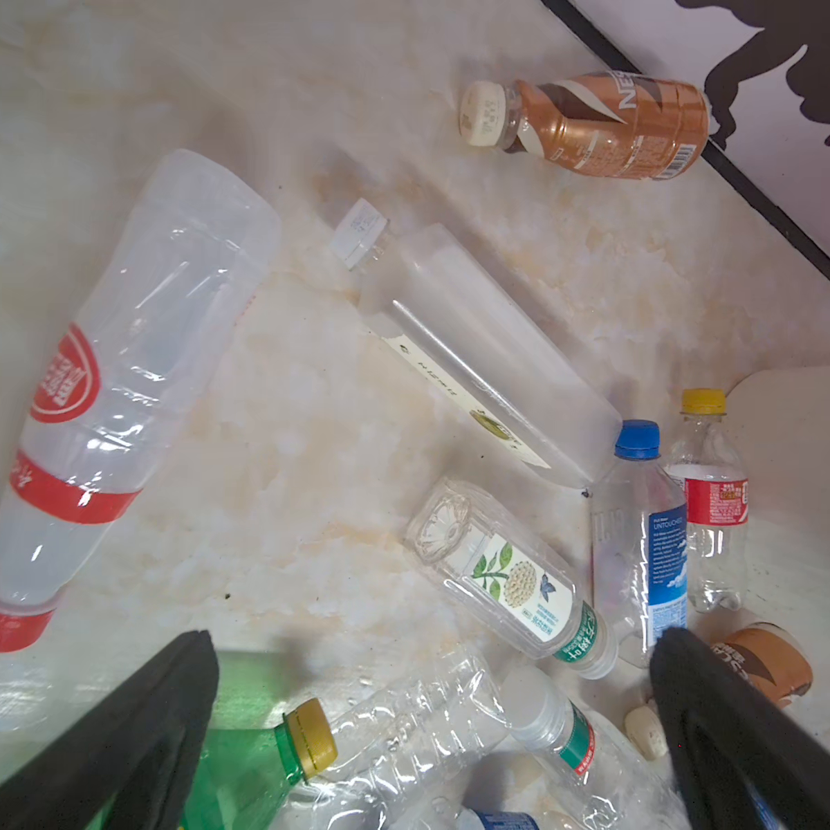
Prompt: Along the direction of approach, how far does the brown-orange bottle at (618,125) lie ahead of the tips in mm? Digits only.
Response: 264

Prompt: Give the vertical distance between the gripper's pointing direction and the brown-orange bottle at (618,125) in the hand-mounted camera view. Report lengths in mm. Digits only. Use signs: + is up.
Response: +98

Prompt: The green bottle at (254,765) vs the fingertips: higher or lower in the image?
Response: lower

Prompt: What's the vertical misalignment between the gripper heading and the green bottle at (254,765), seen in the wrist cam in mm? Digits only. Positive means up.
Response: -170

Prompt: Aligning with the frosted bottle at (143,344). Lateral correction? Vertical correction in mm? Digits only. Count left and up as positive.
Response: (+112, +22)

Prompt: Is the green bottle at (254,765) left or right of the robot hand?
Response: left

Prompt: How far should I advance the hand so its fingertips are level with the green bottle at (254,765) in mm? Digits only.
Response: 69

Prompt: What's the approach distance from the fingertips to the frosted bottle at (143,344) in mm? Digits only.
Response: 113

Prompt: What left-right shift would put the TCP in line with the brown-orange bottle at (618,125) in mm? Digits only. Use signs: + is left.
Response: -121

